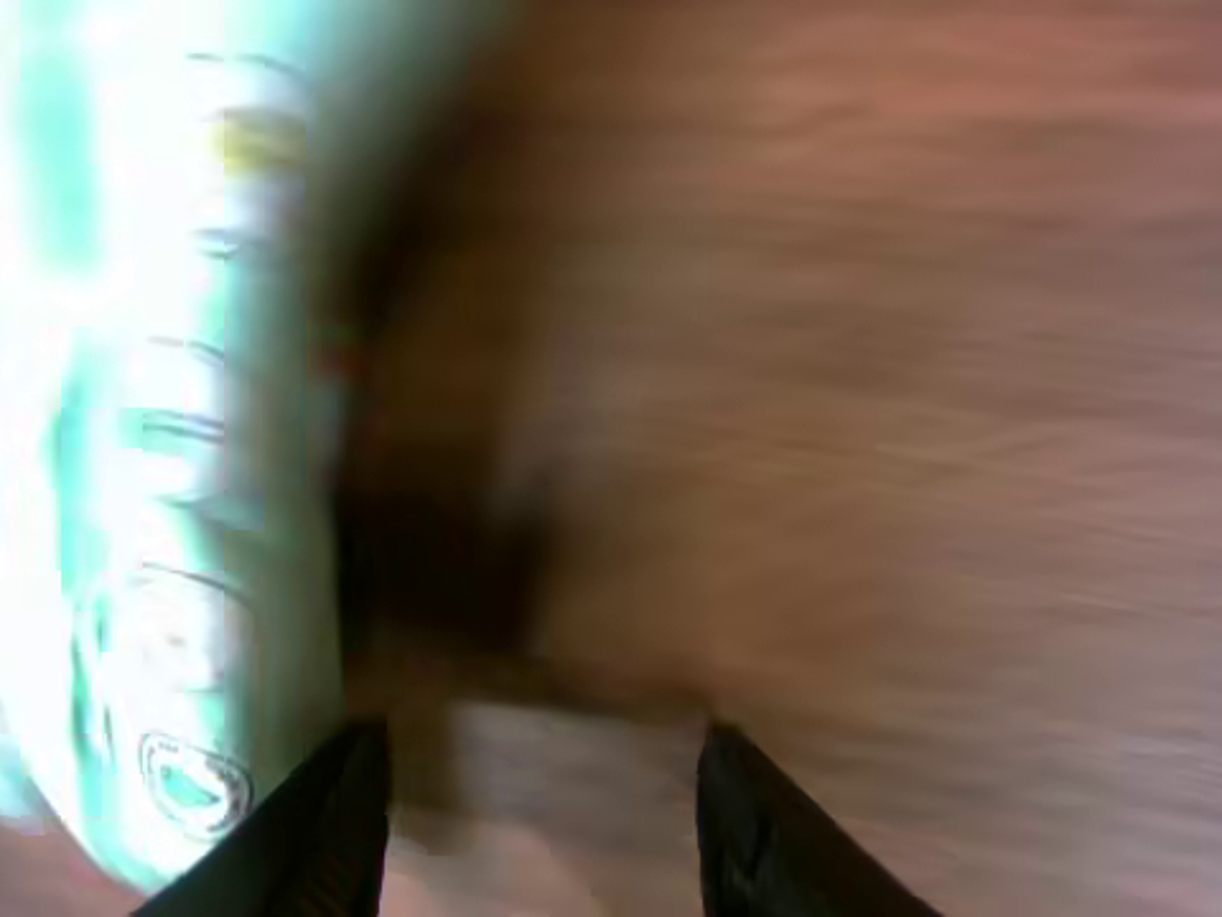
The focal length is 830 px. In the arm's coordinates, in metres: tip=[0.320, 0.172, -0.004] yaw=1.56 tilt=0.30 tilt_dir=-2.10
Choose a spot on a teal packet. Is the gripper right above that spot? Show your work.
Teal packet: pixel (59, 179)
Spot straight below the gripper: (559, 715)
Offset right in the picture ~ -0.061 m
Offset up in the picture ~ 0.064 m
Picture right, in the arm's axes = (cos(yaw), sin(yaw)) = (cos(1.56), sin(1.56)) = (0.011, 1.000)
Picture up, in the arm's axes = (-sin(yaw), cos(yaw)) = (-1.000, 0.011)
Move = offset right * picture right + offset up * picture up = -0.061 * (0.011, 1.000) + 0.064 * (-1.000, 0.011) = (-0.065, -0.060) m
Goal = tip + move = (0.320, 0.172) + (-0.065, -0.060) = (0.255, 0.112) m
Length of the move = sqrt((-0.065)**2 + (-0.060)**2) = 0.088 m
Lined up (within 0.02 m)? 0.088 >= 0.02, so no
